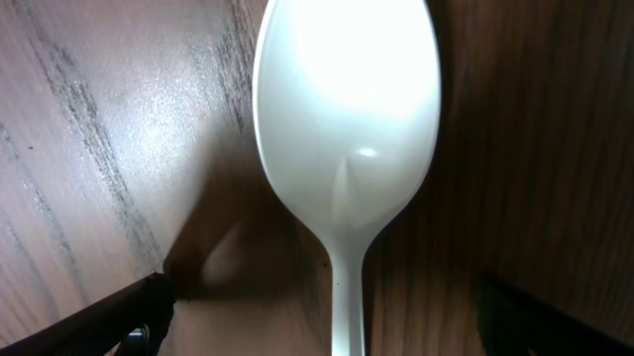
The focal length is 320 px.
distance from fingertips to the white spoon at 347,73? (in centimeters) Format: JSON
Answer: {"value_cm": 6.3}
